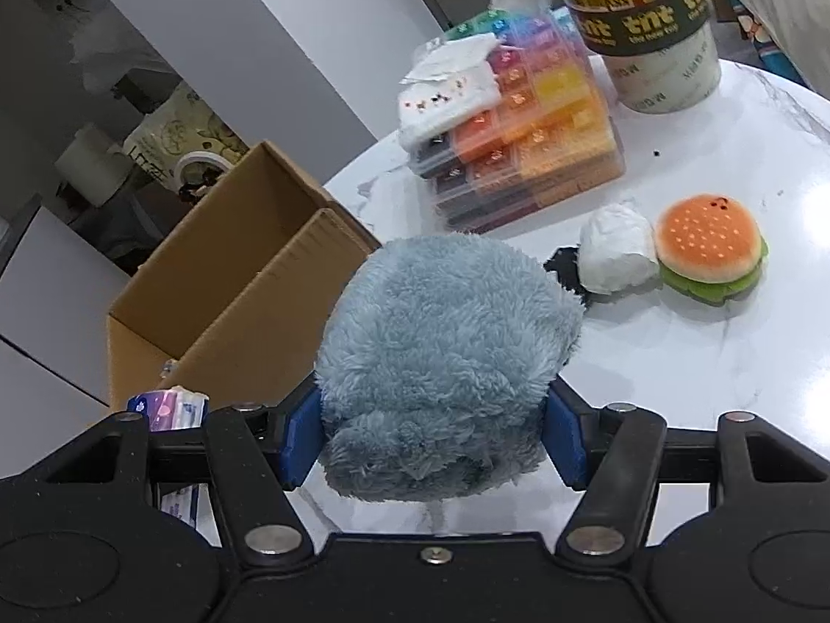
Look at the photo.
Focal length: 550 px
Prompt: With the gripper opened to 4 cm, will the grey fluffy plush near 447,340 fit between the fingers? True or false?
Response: False

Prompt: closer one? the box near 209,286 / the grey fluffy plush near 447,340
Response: The grey fluffy plush

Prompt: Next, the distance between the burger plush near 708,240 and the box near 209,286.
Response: 37.8 cm

